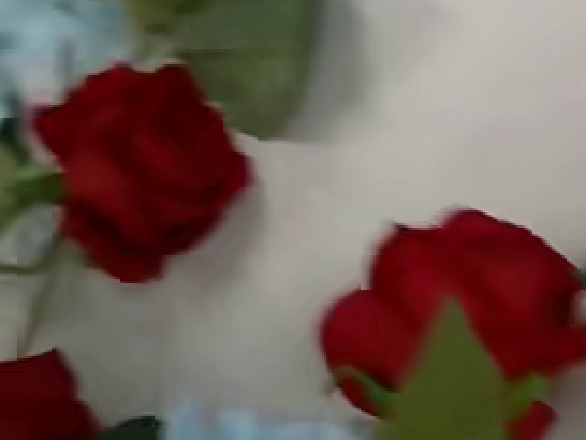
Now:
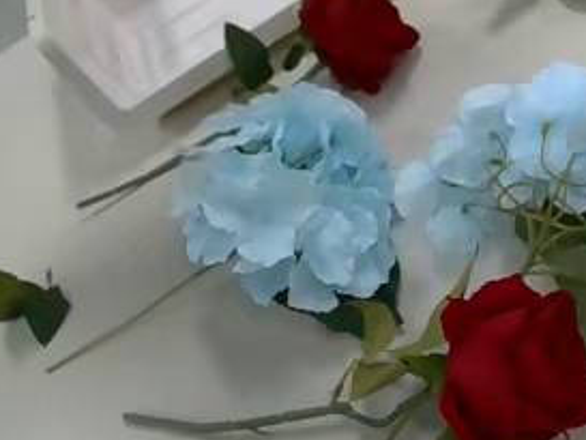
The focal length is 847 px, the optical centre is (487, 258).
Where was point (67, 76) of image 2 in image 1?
out of view
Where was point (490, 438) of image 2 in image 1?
[137, 246]
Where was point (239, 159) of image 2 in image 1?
out of view
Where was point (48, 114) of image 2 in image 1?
out of view
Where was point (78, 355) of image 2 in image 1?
out of view
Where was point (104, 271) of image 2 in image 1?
out of view
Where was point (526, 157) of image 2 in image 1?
out of view
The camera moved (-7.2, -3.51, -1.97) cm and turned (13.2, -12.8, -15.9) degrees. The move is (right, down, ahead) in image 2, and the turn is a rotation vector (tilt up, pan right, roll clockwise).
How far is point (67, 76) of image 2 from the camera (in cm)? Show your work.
Same point in image 1: out of view, so can't triangulate
Estimated depth ~ 67.9 cm
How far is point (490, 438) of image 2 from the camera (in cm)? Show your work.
Same point in image 1: (137, 246)
Lens distortion: small
With the camera's turn undone = (137, 246) rotated by (-13.2, 12.8, 15.9) degrees = (328, 370)
Disparity in x = 328 - 490 = -162 px
Pixels from centre = 328 - 487 = -159 px
Depth = (focal length * move right - pixels from centre * move ahead) / disparity = (847 * (-7.2) - (-159) * (-1.97)) / (-162) = (-6098.4 - 313.23) / (-162) = -6411.63 / (-162) = 39.6 cm
